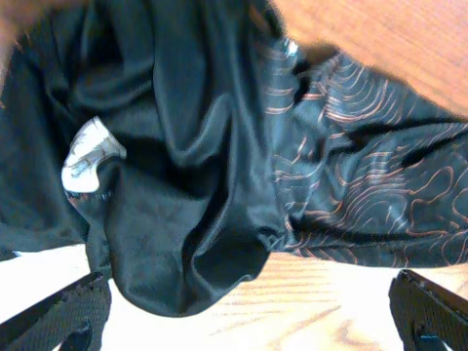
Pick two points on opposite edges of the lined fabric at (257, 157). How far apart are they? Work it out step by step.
True size ~ 14.8 cm
Edge pixels: (217, 299), (290, 42)
Size in the image = sqrt((290 - 217)**2 + (299 - 42)**2) = 267 px
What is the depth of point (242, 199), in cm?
20.1
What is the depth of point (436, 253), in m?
0.407
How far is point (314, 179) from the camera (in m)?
0.234
